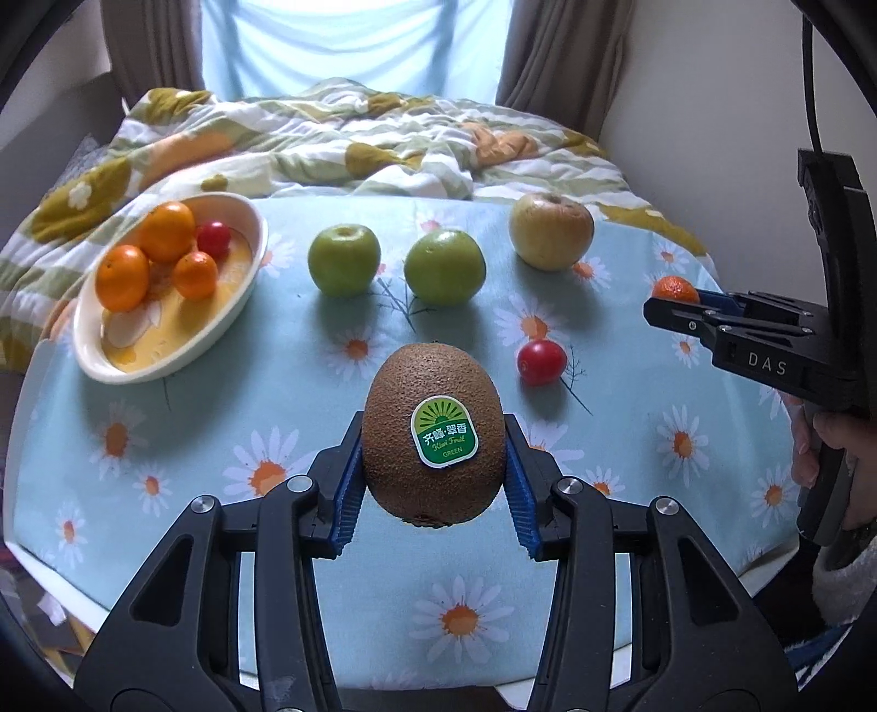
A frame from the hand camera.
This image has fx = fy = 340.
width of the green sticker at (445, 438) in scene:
1.7cm.
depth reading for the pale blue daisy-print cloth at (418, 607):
13.3cm.
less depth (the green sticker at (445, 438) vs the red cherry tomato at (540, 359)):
The green sticker.
